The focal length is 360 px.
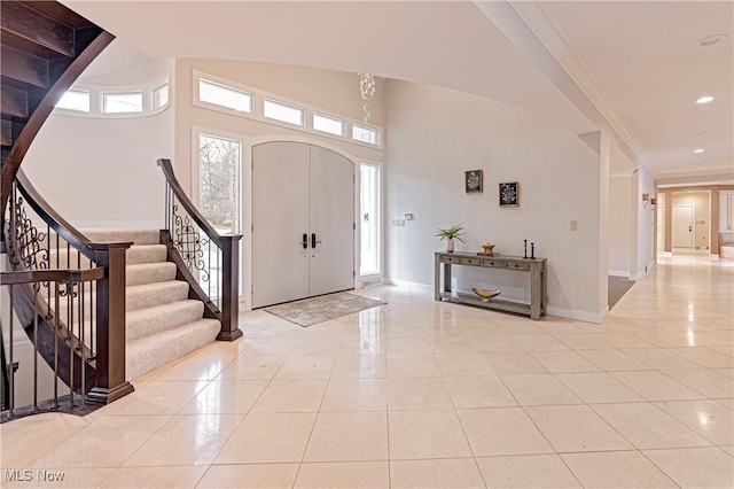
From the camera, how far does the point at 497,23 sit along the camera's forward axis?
6.89ft

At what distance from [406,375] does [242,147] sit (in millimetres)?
3598

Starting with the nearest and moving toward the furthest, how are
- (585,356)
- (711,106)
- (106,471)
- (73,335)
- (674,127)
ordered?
(106,471) → (73,335) → (585,356) → (711,106) → (674,127)

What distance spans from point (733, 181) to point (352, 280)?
11609mm

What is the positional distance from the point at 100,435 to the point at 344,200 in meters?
4.68

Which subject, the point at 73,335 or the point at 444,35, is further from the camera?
the point at 73,335

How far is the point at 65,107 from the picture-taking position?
16.2ft

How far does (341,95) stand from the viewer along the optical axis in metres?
6.13

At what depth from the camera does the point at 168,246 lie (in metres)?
4.12

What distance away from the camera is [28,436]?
2033mm

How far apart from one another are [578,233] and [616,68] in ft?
6.44

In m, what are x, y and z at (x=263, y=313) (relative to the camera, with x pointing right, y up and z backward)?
(-1.37, -0.92, -4.78)

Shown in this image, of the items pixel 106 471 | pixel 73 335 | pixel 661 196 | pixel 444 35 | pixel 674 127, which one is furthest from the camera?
pixel 661 196

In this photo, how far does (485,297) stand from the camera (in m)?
5.13

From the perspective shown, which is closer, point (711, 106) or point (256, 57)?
point (256, 57)

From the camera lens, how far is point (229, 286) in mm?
3752

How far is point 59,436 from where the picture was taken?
204 centimetres

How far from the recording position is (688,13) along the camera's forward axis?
8.11 feet

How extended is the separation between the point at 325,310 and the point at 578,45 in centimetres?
399

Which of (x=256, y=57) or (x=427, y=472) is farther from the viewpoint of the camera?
(x=256, y=57)

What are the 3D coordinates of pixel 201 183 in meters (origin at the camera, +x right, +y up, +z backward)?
(-2.05, 0.76, -4.48)

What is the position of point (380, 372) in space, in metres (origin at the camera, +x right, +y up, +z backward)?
(0.11, -1.05, -2.96)

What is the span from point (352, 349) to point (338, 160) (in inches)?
141
